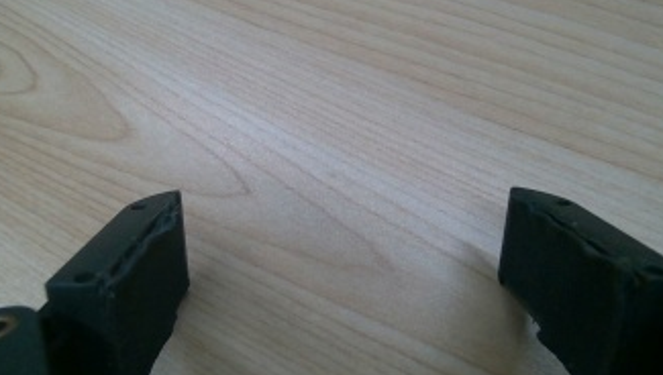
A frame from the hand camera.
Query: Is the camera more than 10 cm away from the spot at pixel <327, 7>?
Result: Yes
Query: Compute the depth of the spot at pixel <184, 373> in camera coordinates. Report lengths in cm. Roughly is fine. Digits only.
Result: 9
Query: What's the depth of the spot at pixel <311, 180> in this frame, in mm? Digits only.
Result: 119
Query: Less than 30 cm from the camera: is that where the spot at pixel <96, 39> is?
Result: Yes
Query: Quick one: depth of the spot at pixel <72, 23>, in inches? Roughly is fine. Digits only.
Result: 6
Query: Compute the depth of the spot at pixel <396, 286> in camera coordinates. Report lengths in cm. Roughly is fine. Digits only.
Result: 11
